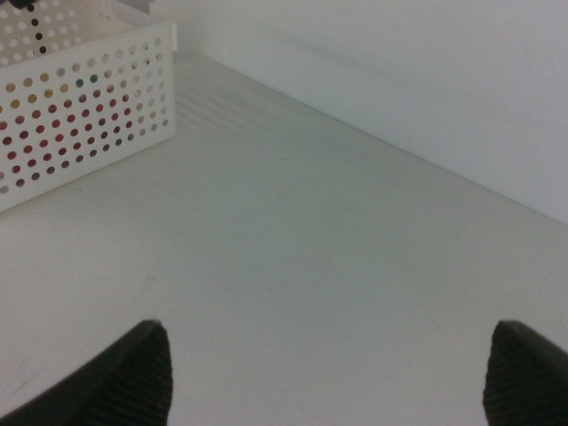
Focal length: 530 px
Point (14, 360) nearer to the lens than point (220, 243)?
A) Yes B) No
A
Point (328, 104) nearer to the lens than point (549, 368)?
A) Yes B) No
B
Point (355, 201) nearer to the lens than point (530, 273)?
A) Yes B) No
B
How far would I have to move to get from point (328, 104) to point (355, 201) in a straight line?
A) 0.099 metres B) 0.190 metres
B
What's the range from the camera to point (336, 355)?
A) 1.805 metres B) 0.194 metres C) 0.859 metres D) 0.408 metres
D
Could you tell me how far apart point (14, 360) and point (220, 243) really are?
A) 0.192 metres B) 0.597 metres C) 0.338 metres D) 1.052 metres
A
